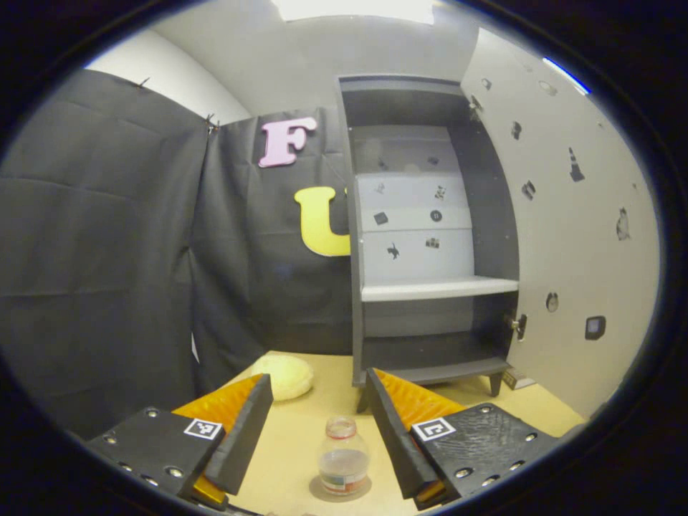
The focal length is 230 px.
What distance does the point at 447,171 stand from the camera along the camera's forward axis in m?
0.701

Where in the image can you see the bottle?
(342,466)

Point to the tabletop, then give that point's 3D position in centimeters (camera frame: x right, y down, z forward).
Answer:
[306, 430], at (-7.2, 45.5, 38.3)

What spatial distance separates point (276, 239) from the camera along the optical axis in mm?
896

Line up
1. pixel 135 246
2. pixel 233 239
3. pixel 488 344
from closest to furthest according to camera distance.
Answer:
pixel 488 344 → pixel 135 246 → pixel 233 239

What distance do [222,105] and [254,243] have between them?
197.8 centimetres

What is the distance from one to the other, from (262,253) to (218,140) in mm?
834

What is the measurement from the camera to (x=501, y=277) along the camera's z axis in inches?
19.17

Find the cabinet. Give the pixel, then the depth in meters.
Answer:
[428,236], 0.706 meters

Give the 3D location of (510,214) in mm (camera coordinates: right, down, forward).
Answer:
(390, -113, 419)

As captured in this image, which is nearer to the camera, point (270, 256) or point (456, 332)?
point (456, 332)

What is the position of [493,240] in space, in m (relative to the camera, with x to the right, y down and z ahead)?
(0.412, -0.055, 0.530)

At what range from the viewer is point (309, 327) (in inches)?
34.16

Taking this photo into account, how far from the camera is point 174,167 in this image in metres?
0.794

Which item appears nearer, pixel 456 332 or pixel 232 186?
pixel 456 332

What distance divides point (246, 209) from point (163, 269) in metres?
0.478

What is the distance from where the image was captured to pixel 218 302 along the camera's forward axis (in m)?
0.887

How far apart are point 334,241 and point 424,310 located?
435mm

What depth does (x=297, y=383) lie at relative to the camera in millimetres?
515

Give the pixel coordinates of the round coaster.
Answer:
(320,491)

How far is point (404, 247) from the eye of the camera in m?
0.716
